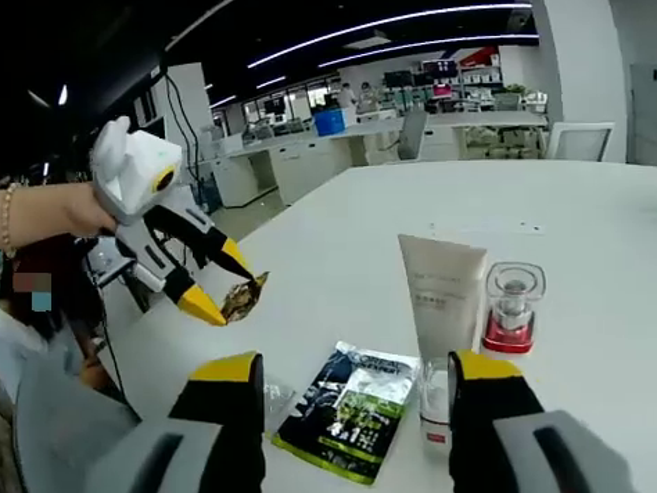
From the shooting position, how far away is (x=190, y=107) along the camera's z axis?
12.444 feet

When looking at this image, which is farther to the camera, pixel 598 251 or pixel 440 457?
pixel 598 251

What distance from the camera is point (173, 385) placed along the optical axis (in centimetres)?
34.6

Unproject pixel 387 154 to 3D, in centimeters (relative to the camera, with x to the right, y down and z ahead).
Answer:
(66.4, -105.2, 316.5)

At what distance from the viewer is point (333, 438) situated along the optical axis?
0.798ft

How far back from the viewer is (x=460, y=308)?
17.6 centimetres

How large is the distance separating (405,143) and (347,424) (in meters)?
2.13

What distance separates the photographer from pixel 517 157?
10.362 ft

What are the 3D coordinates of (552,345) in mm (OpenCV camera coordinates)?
(253, 122, 249)

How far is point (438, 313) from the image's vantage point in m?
0.19

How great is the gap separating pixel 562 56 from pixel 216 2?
3.61 m

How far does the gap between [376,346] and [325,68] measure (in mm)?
5924

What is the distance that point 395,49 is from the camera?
4.58 meters

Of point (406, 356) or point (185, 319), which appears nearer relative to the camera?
point (406, 356)

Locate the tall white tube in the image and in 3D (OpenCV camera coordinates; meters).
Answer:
(440, 297), at (0.074, 0.035, 0.183)

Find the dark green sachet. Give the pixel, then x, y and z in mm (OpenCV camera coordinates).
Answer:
(356, 410), at (26, 170, 266)

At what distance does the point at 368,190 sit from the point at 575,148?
0.89 m

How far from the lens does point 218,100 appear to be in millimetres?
5170

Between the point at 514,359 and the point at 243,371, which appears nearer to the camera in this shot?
the point at 243,371
